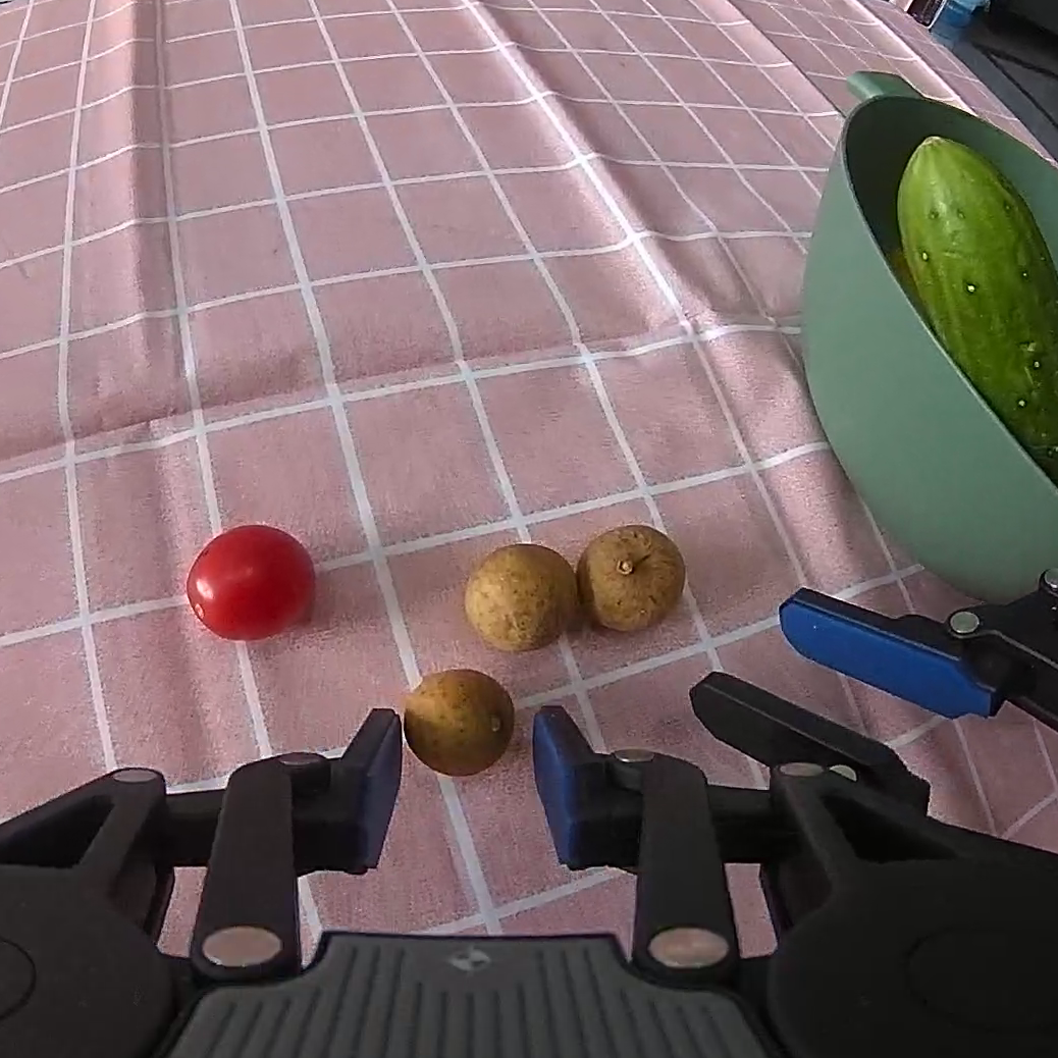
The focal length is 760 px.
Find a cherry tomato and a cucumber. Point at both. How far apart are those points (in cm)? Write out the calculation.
Cherry tomato: at (251, 584), depth ≈ 16.1 cm
Cucumber: at (975, 248), depth ≈ 11.9 cm
Offset in the image plane ≈ 16.3 cm
Depth offset = 16.1 - 11.9 = 4.2 cm
Straight-line distance = √(offset in the image plane² + depth offset²) = √(16.3² + 4.2²) = 16.8 cm
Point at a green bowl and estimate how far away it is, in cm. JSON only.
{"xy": [931, 460], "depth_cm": 16.5}
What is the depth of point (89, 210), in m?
0.225
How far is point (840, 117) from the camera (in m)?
0.315
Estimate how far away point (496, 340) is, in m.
0.221
